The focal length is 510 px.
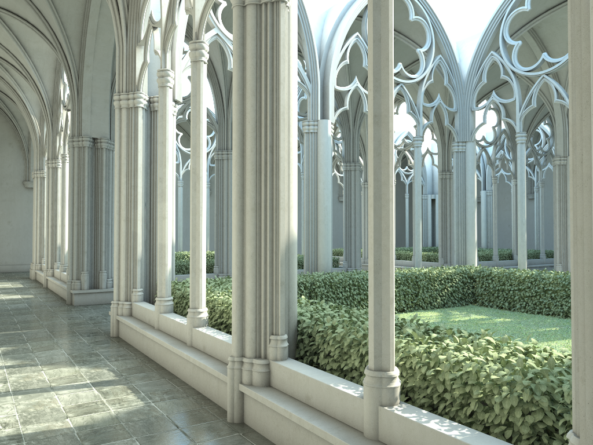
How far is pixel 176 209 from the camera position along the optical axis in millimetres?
27003

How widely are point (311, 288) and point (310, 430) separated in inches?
231

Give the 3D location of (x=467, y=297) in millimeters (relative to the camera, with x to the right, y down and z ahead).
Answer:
(3958, 1741, 11920)

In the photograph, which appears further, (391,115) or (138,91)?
(138,91)

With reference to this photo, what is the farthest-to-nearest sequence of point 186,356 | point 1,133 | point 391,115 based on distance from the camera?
point 1,133
point 186,356
point 391,115

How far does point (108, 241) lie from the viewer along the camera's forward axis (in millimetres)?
12775

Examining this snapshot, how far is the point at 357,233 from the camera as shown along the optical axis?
17.0 meters

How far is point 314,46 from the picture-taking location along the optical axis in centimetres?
1063

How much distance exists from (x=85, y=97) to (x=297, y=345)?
1002 centimetres

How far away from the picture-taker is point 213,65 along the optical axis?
14.5 metres

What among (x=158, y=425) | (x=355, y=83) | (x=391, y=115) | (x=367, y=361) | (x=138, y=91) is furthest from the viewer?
(x=355, y=83)

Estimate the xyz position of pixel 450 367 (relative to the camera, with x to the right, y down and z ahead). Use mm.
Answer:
(1037, 978, 3462)

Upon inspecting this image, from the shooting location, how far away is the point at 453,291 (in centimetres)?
1168

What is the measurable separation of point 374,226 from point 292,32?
2.46m

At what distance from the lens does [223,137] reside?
48.1 feet

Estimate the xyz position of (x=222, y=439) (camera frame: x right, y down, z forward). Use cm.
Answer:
(-61, 180, 427)

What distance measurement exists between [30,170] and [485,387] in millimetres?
24159

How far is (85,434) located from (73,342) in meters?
4.06

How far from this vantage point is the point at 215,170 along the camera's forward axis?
14.6 m

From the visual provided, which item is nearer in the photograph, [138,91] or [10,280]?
[138,91]

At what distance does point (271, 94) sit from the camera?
4671 mm

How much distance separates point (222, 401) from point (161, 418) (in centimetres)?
60

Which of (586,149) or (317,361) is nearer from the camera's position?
(586,149)
